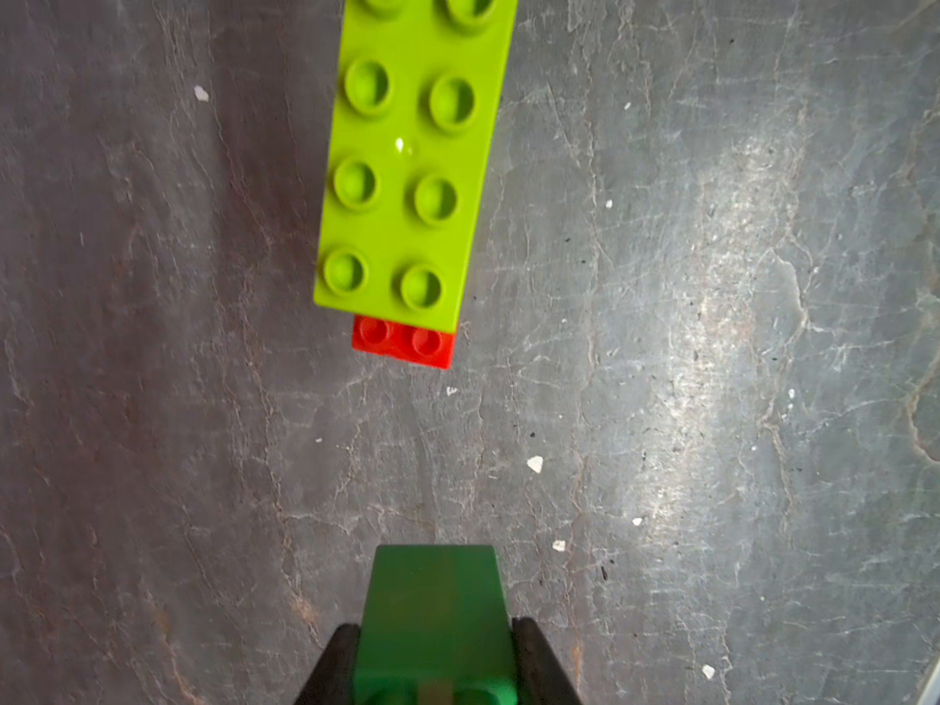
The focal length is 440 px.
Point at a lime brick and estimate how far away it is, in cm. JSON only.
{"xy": [423, 53], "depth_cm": 8.2}
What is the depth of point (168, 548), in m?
0.279
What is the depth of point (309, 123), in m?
0.213
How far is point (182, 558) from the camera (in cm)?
27.9
